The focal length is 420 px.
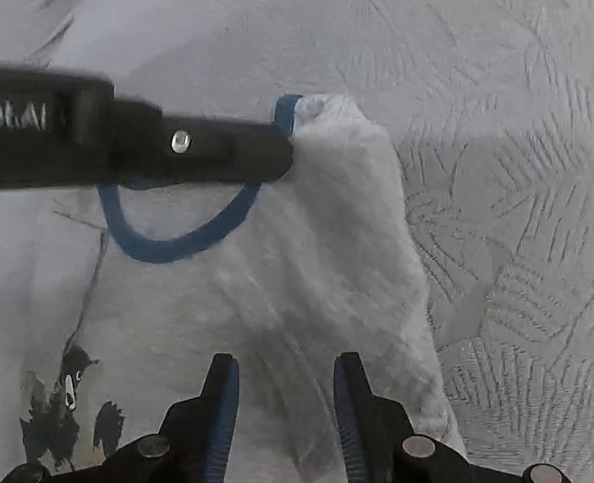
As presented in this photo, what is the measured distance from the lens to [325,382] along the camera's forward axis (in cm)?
15.1

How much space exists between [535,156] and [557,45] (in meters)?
0.06

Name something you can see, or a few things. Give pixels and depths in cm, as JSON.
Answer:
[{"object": "collar", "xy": [173, 252], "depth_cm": 21.1}, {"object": "shirt", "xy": [318, 260], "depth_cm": 16.3}]

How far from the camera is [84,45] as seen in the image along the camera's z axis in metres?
0.41

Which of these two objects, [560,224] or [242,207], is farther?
[242,207]

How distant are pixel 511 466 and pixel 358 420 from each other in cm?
7.2

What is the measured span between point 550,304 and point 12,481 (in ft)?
0.51

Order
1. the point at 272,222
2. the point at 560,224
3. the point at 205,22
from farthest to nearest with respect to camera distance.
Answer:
the point at 205,22 → the point at 272,222 → the point at 560,224

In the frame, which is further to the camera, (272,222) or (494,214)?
(272,222)

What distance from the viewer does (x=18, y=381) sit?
28.7 cm

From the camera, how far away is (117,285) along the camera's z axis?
22.9cm

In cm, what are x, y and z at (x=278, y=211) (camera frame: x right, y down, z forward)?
(-0.8, -1.2, 17.6)

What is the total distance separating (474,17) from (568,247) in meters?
0.11

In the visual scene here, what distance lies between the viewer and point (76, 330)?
0.793 feet

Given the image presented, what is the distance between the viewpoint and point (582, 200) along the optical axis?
0.12 meters

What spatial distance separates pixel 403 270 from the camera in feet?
0.48

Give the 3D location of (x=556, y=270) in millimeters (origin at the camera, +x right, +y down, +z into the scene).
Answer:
(88, 9, 124)

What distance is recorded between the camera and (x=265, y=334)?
171 millimetres
